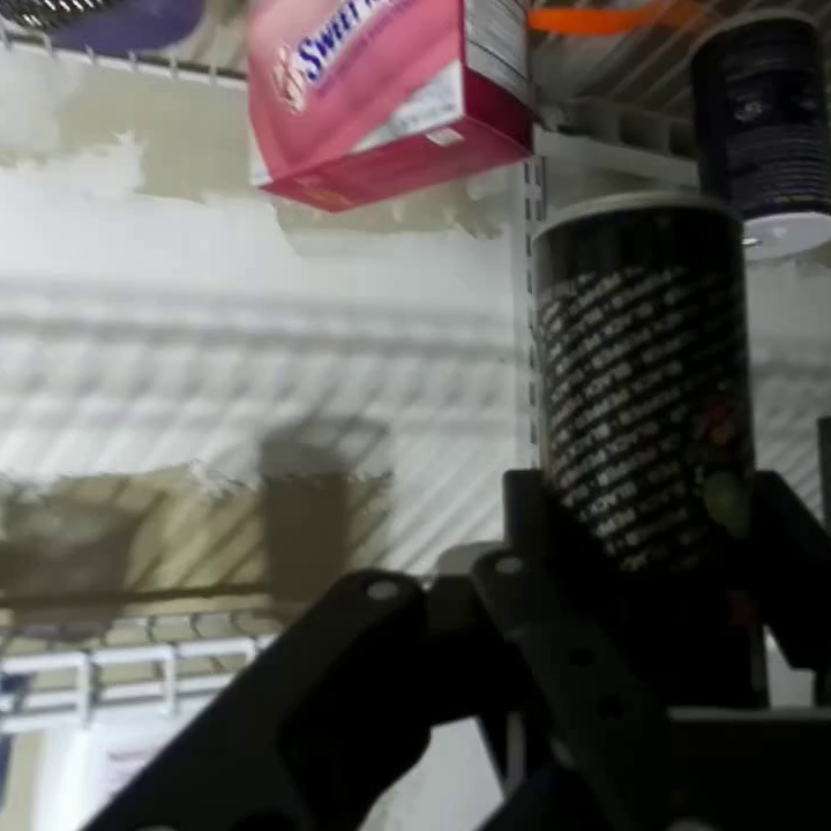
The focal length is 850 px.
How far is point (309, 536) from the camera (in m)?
0.605
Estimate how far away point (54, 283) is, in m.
0.562
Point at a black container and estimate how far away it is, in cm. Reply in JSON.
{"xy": [760, 55], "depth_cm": 53.5}
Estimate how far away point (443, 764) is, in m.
0.641
